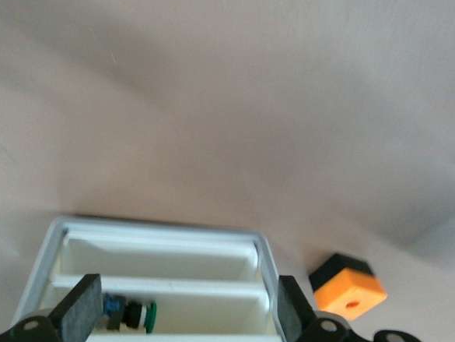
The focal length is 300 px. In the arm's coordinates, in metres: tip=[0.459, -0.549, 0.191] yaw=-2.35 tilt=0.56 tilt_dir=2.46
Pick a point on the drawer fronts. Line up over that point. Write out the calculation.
Drawer fronts: at (163, 292)
Where the gripper would land: (186, 125)
Gap right in the image ≈ -0.037 m
Gap up in the image ≈ -0.167 m
Image right, in the arm's axes = (cos(yaw), sin(yaw)) = (cos(-2.35), sin(-2.35)) = (-0.703, -0.711)
Image up, in the arm's axes = (-sin(yaw), cos(yaw)) = (0.711, -0.703)
Move = gap right * image right + gap up * image up = -0.037 * (-0.703, -0.711) + (-0.167) * (0.711, -0.703) = (-0.093, 0.144) m
New position = tip + move = (0.459, -0.549) + (-0.093, 0.144) = (0.366, -0.405) m
Length of the move = sqrt((-0.093)^2 + 0.144^2) = 0.171 m
Already lined up (within 0.02 m)? 0.171 >= 0.02, so no
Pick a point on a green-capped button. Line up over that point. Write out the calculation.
Green-capped button: at (132, 314)
Where the gripper would land: (186, 125)
Gap right in the image ≈ -0.074 m
Gap up in the image ≈ -0.187 m
Image right, in the arm's axes = (cos(yaw), sin(yaw)) = (cos(-2.35), sin(-2.35)) = (-0.703, -0.711)
Image up, in the arm's axes = (-sin(yaw), cos(yaw)) = (0.711, -0.703)
Move = gap right * image right + gap up * image up = -0.074 * (-0.703, -0.711) + (-0.187) * (0.711, -0.703) = (-0.081, 0.184) m
New position = tip + move = (0.459, -0.549) + (-0.081, 0.184) = (0.378, -0.365) m
Length of the move = sqrt((-0.081)^2 + 0.184^2) = 0.201 m
Already lined up (within 0.02 m)? 0.201 >= 0.02, so no
